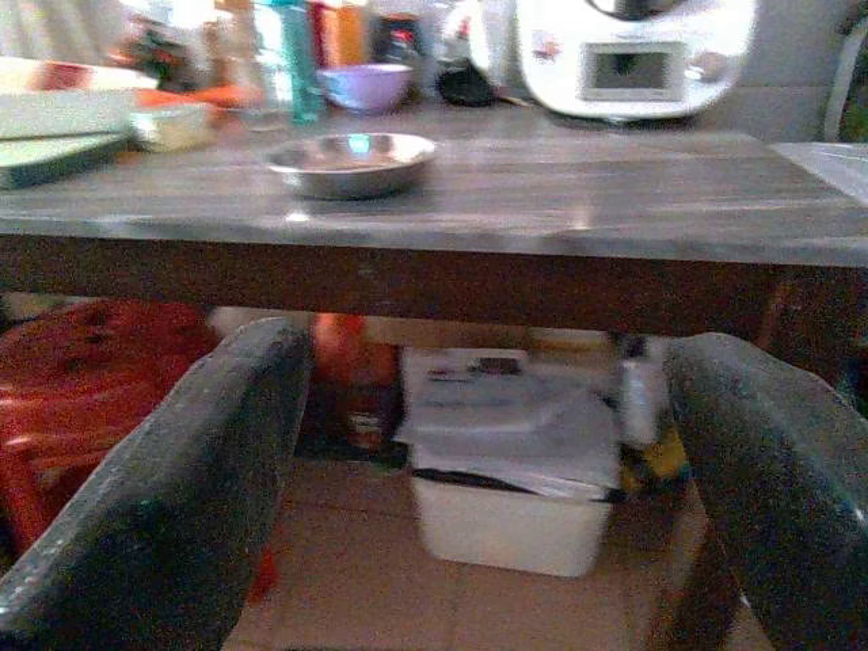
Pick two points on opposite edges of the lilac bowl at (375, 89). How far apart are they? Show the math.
Physical span ≈ 12.8 cm
Opposite edges: (324, 89), (407, 89)
Span in pixels = 407 − 324 = 83 px
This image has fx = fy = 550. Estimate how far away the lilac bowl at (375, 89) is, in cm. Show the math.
Distance from the camera = focal length × physical span / span in pixels = 550 × 12.8 / 83 = 84.8 cm
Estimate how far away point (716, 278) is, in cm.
37.5
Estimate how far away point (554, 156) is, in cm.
57.4
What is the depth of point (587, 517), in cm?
83.9
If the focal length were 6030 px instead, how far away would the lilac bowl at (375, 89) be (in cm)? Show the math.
Distance from the camera = focal length × physical span / span in pixels = 6030 × 12.8 / 83 = 929.9 cm
